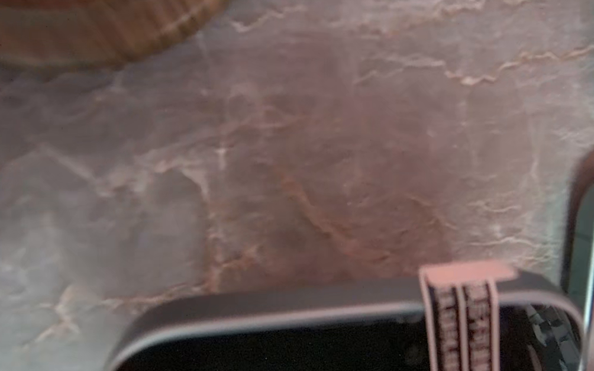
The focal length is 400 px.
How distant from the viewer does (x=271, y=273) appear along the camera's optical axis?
0.311 feet

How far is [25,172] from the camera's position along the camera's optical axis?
0.09 m

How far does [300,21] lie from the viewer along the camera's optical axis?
0.09m

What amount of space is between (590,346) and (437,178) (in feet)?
0.19

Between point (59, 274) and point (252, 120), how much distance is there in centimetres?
5.1

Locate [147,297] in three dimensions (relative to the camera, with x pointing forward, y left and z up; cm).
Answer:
(9.4, 3.2, -2.4)

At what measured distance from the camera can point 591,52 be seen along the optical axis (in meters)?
0.10

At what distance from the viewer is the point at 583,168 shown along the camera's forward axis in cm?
9.7

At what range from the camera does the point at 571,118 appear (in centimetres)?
9.6

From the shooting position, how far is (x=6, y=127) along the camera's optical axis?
0.09 m

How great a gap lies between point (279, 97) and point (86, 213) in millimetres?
46

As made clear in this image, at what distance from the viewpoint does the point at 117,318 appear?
94mm

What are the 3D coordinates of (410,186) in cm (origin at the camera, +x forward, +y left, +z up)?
(9.5, -2.8, 0.0)

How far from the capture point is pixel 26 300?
9.2 centimetres

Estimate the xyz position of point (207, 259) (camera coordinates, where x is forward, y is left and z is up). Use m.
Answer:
(0.094, 0.020, -0.016)

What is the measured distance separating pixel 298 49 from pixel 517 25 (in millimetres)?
54

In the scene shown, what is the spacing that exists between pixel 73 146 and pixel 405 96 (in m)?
0.07

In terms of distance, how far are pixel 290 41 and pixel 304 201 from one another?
3.3 cm
